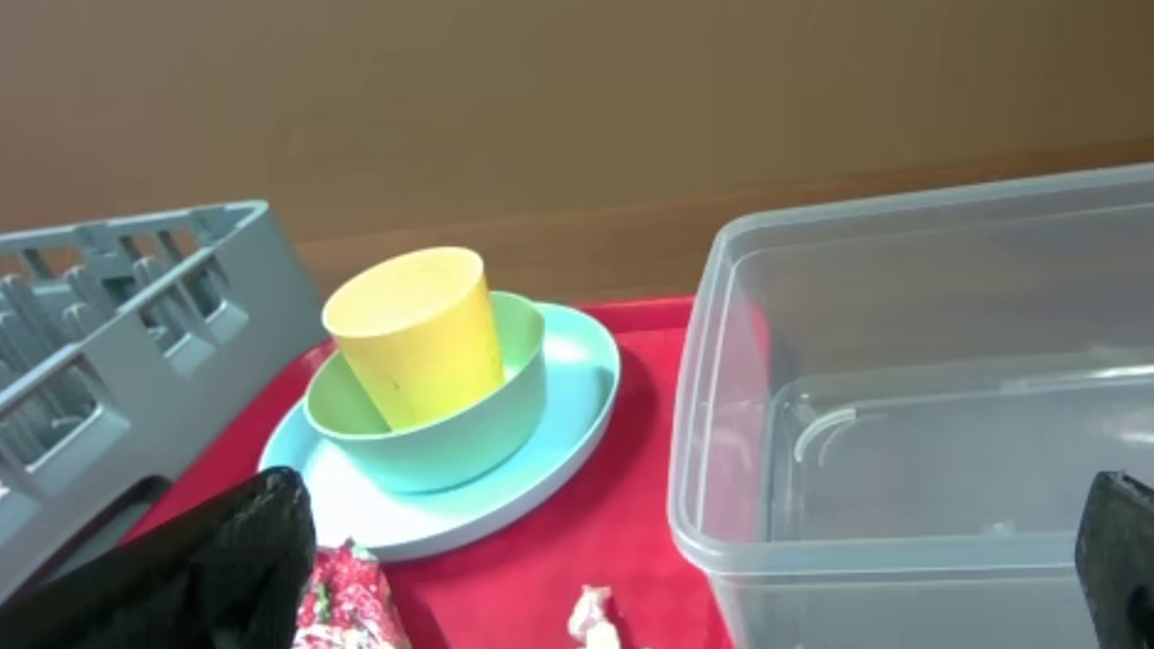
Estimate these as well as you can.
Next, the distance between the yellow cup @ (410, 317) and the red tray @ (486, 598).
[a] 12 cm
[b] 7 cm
a

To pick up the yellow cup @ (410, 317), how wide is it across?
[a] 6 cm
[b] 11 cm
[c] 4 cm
a

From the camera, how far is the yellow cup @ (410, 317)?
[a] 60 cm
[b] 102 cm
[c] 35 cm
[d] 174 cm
c

